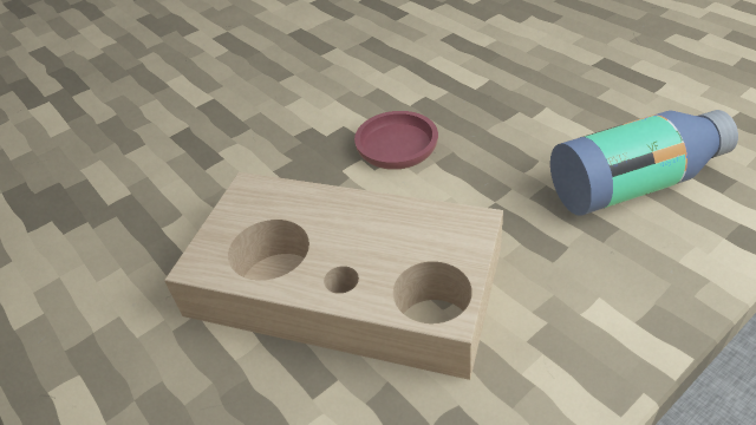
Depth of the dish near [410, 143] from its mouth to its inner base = 0.8 cm
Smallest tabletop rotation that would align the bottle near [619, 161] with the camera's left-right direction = 19 degrees
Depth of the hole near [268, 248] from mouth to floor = 3.1 cm
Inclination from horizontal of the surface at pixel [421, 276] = 90 degrees
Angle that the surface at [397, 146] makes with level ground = 0 degrees
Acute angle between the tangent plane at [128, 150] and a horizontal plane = 0 degrees
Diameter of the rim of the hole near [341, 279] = 1.9 cm
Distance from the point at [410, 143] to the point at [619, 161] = 15.5 cm
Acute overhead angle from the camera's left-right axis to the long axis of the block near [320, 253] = 17 degrees
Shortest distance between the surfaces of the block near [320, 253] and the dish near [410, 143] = 5.5 cm
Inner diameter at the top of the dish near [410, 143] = 5.4 cm
